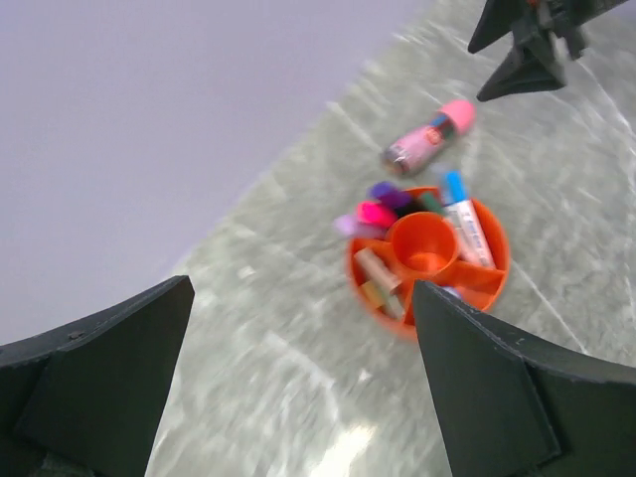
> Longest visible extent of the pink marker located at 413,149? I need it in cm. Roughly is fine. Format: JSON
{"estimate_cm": 14}
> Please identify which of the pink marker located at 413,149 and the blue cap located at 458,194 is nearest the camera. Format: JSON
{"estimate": "blue cap"}
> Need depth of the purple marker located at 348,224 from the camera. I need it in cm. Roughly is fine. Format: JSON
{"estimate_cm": 36}
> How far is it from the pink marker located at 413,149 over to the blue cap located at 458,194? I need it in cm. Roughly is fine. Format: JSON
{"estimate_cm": 14}
